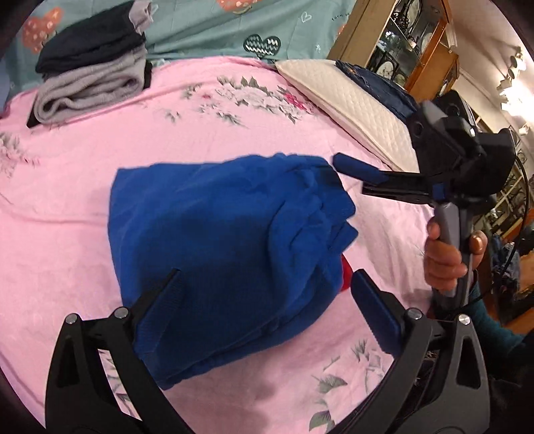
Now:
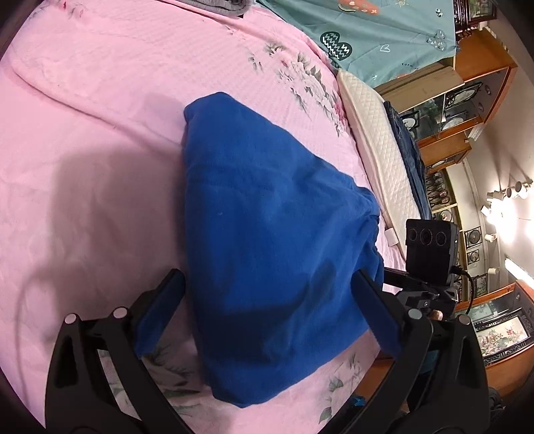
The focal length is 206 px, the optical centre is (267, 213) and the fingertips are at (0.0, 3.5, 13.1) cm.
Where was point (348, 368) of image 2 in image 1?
[354, 360]
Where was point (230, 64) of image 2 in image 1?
[148, 132]
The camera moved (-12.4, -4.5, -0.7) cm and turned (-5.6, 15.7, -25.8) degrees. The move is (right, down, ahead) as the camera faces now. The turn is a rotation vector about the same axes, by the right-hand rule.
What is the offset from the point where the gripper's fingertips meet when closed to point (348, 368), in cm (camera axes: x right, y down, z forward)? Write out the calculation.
Match in image 1: (354, 360)
Lens distortion: too large to triangulate
Depth by eye ≈ 18.1 cm
Right of the camera ≈ 9.8 cm
Down from the camera ≈ 18.7 cm
From the fingertips = (right, down, depth) - fingertips = (9.8, 18.7, 18.1) - (0.0, 3.5, 13.1) = (9.8, 15.2, 5.0) cm
Between the fingers? no
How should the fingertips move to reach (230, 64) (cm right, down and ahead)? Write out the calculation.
Match in image 1: (148, 132)
Lens distortion: too large to triangulate
Depth by eye ≈ 20.5 cm
Right of the camera ≈ -4.6 cm
Down from the camera ≈ -18.5 cm
From the fingertips = (right, down, depth) - fingertips = (-4.6, -18.5, 20.5) - (0.0, 3.5, 13.1) = (-4.6, -22.0, 7.4) cm
Between the fingers? no
